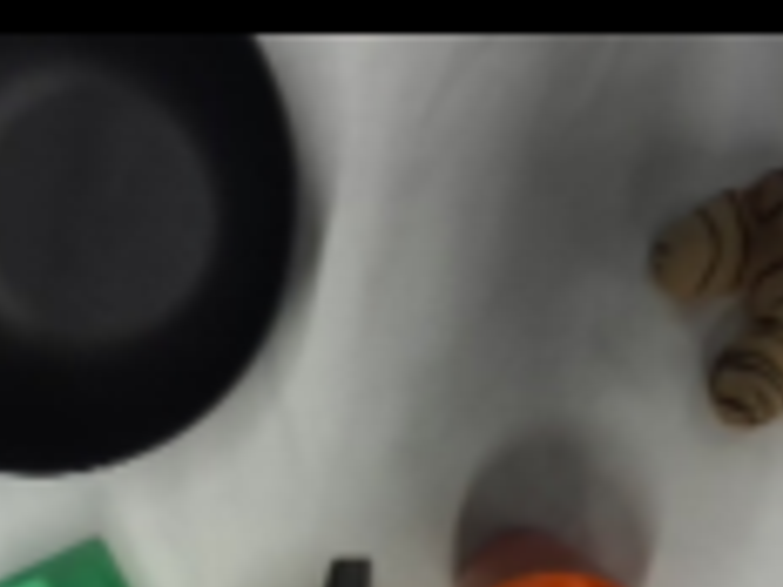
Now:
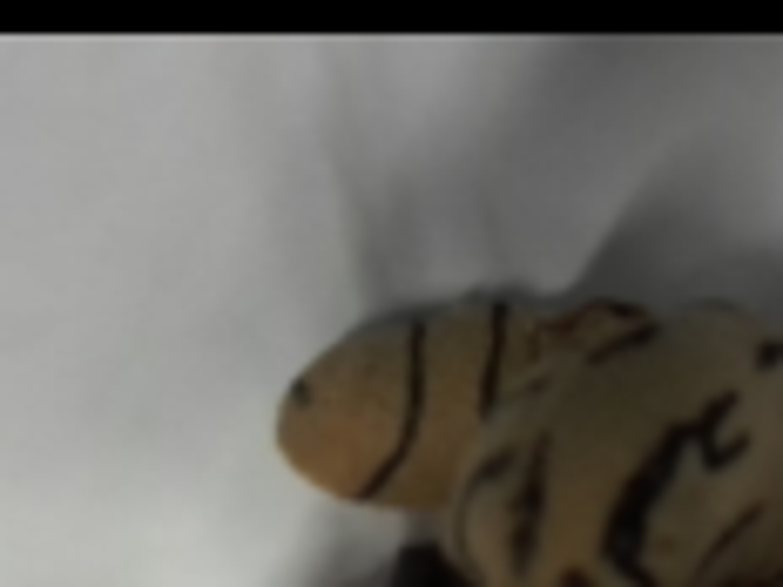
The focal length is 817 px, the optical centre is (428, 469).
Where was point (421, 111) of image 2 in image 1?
[636, 145]
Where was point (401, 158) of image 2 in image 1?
[633, 167]
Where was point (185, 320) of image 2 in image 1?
[557, 272]
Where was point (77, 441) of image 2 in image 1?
[522, 347]
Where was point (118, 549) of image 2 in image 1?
[553, 392]
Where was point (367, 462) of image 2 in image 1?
[689, 283]
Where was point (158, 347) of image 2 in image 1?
[548, 289]
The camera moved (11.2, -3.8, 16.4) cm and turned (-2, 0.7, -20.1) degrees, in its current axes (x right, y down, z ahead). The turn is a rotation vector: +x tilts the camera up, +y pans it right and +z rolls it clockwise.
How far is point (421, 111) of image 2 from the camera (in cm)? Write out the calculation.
Same point in image 1: (636, 145)
Lens distortion: small
With the camera's turn undone = (636, 145) rotated by (2, -0.7, 20.1) degrees = (733, 204)
Shift in x = 733 - 421 = 312 px
Pixels from centre = 733 - 428 = 305 px
Depth = (focal length · move right - pixels from centre · move ahead) / shift = (817 · 11.2 - 305 · 16.4) / 312 = (9150.4 - 5002) / 312 = 4148.4 / 312 = 13.3 cm
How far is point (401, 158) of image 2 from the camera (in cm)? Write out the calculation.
Same point in image 1: (633, 167)
Lens distortion: small
With the camera's turn undone = (633, 167) rotated by (2, -0.7, 20.1) degrees = (722, 224)
Shift in x = 722 - 401 = 321 px
Pixels from centre = 722 - 428 = 294 px
Depth = (focal length · move right - pixels from centre · move ahead) / shift = (817 · 11.2 - 294 · 16.4) / 321 = (9150.4 - 4821.6) / 321 = 4328.8 / 321 = 13.5 cm
